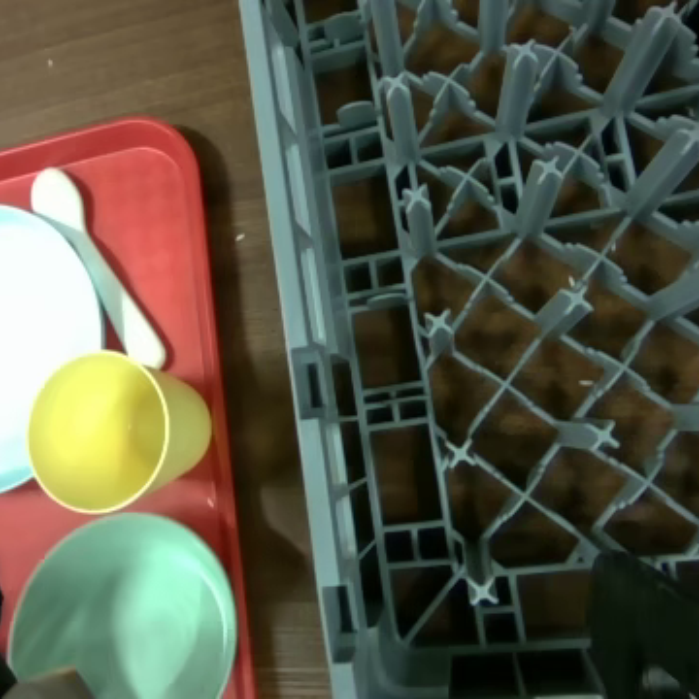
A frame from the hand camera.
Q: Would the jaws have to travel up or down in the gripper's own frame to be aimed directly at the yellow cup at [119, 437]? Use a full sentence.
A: To aim directly at the yellow cup at [119, 437], the end effector must shift, in its own frame, down.
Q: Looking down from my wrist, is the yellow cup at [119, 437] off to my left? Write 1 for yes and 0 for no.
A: 1
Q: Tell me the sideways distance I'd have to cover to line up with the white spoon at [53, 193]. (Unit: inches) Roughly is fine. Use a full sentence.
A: The sideways correction needed to align the end effector with the white spoon at [53, 193] is 6 inches left.
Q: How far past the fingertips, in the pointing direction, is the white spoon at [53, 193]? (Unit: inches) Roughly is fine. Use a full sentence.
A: The forward distance from the fingertips along the approach axis to the white spoon at [53, 193] is 13 inches.
